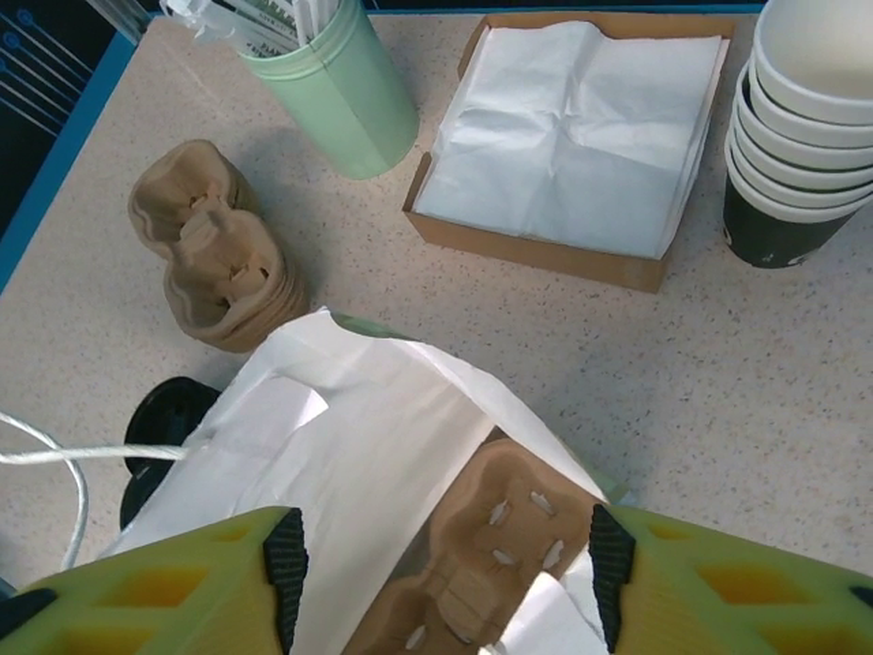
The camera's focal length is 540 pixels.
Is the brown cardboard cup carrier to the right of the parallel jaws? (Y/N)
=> Y
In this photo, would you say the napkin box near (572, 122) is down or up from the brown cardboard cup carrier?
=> up
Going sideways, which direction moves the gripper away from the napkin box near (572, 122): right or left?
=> left
